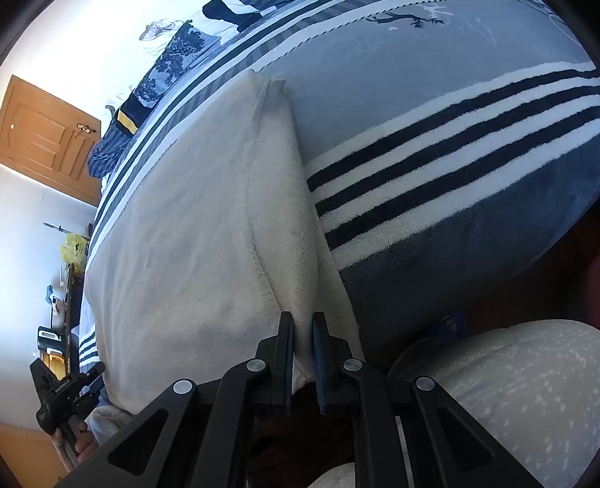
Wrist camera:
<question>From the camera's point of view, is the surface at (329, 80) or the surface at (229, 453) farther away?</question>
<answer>The surface at (329, 80)</answer>
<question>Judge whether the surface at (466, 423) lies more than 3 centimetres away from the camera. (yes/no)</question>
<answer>Yes</answer>
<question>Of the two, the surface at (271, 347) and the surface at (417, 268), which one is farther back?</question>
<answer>The surface at (417, 268)</answer>
